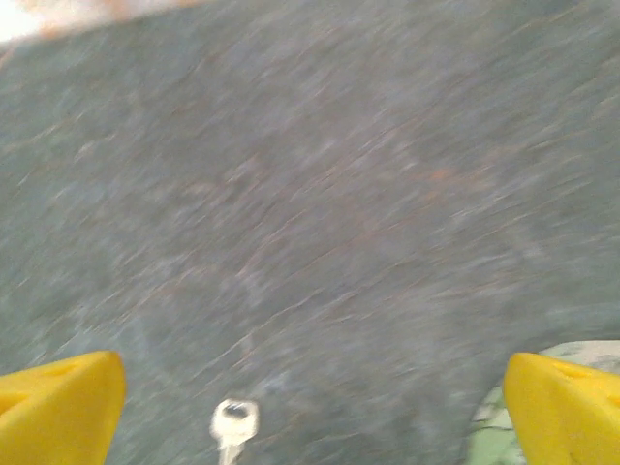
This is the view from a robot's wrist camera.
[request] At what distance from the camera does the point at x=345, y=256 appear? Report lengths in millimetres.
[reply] It's roughly 255 mm from the lens.
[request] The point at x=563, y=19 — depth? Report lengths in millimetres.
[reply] 327 mm from the camera.
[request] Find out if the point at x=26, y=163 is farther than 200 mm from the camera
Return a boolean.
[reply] true
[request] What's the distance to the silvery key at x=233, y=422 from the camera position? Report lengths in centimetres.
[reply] Its depth is about 21.9 cm.
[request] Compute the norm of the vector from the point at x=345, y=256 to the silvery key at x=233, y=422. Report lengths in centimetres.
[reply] Straight line: 12.2 cm.
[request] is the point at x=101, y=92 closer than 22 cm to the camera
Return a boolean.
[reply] false
